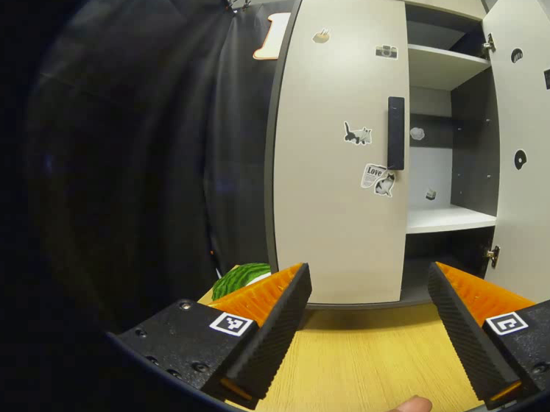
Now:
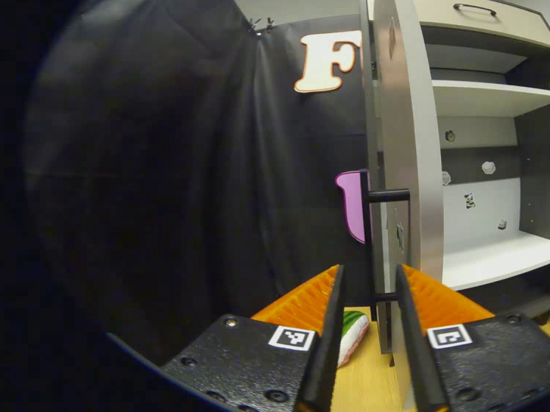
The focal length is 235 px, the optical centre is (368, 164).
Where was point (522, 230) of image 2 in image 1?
[453, 203]
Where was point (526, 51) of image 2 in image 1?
[461, 26]
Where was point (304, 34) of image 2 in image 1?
[272, 13]
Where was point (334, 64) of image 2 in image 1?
hidden
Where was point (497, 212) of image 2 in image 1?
[425, 180]
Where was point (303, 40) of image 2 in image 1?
[270, 18]
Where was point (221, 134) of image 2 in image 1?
[184, 88]
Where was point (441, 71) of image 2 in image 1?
hidden
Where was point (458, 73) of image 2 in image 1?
hidden
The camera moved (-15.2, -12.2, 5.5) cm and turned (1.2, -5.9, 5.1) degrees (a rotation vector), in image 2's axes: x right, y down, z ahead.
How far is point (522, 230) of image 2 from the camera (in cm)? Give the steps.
In image 1: (453, 203)
Lens distortion: too large to triangulate
Depth ≈ 65.7 cm
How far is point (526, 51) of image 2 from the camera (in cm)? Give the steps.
In image 1: (461, 26)
Lens distortion: too large to triangulate
Depth ≈ 45.3 cm
